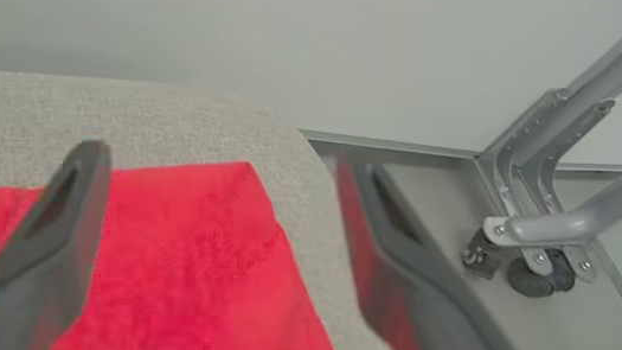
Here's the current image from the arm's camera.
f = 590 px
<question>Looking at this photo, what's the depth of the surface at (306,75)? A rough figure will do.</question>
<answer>about 737 millimeters</answer>
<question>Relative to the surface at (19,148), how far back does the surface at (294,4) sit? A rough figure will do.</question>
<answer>about 359 millimeters</answer>
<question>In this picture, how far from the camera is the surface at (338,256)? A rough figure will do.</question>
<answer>about 331 millimeters</answer>
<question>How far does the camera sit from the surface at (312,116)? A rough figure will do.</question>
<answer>about 810 millimeters</answer>
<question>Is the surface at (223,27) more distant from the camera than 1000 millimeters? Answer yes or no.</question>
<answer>no</answer>
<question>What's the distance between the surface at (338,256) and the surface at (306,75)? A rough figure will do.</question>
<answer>about 442 millimeters</answer>
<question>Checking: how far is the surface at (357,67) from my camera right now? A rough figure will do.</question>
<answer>about 745 millimeters</answer>
